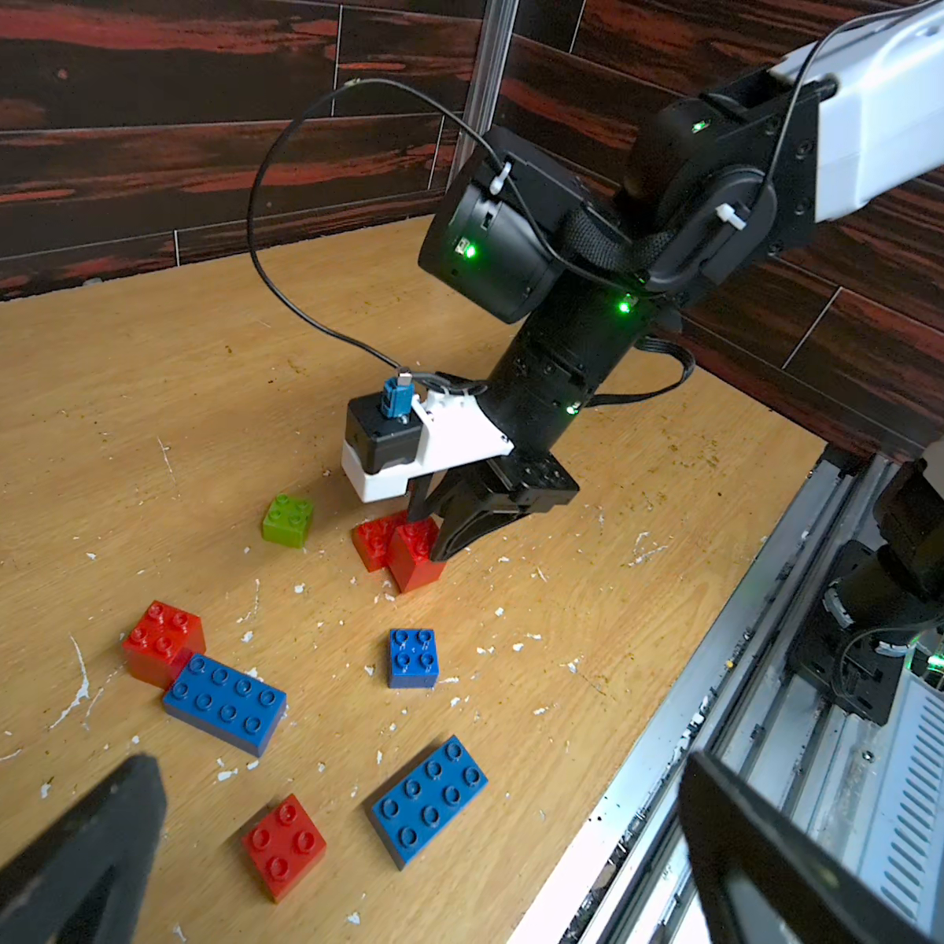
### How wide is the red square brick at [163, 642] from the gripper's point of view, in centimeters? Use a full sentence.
The estimated width of the red square brick at [163, 642] is 4cm.

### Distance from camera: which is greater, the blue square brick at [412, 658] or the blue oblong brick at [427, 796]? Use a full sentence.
Depth comparison of the blue square brick at [412, 658] and the blue oblong brick at [427, 796]: the farther is the blue square brick.

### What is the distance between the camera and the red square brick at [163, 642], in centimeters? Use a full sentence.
From the lens, the red square brick at [163, 642] is about 31cm away.

